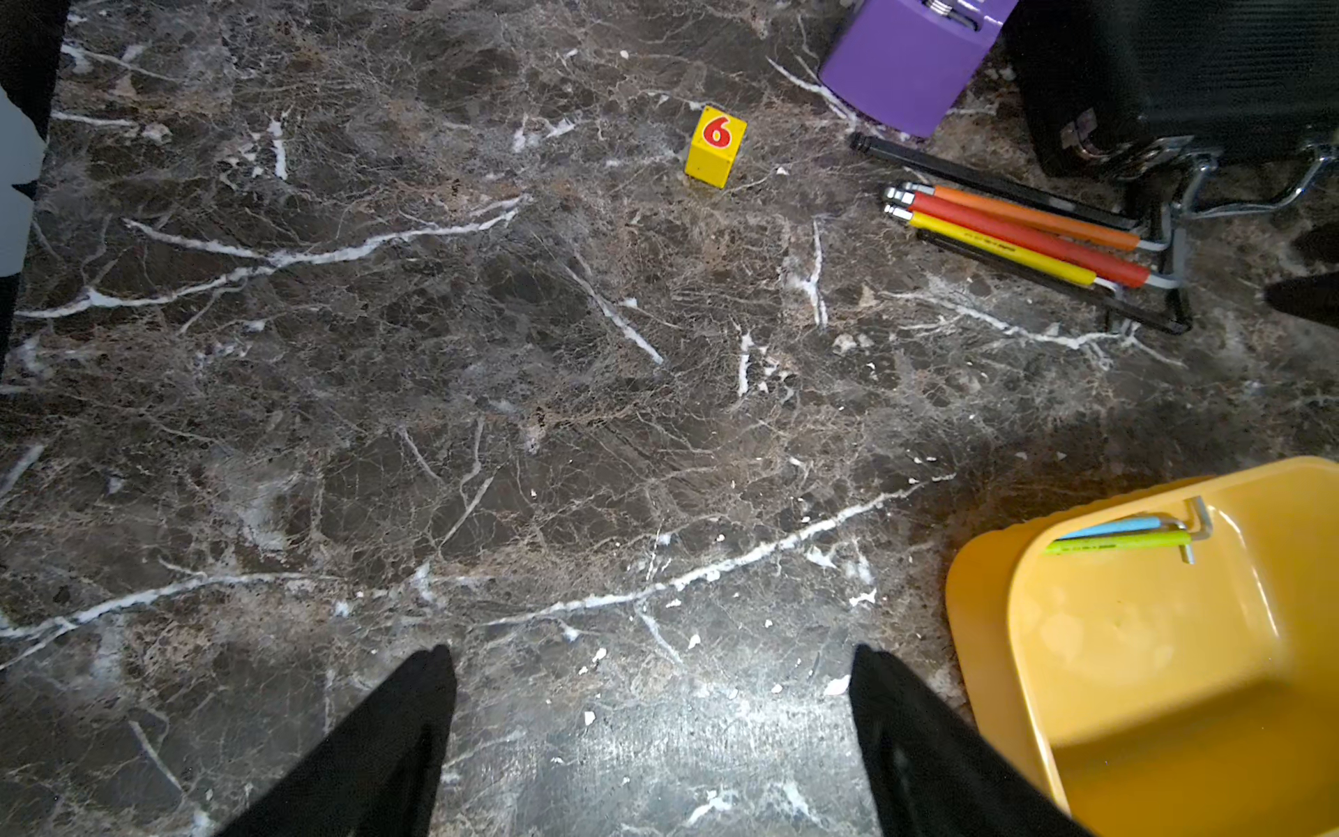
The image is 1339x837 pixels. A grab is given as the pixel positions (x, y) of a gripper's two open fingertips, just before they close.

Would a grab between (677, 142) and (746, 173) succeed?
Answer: Yes

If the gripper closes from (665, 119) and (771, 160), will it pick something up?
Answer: Yes

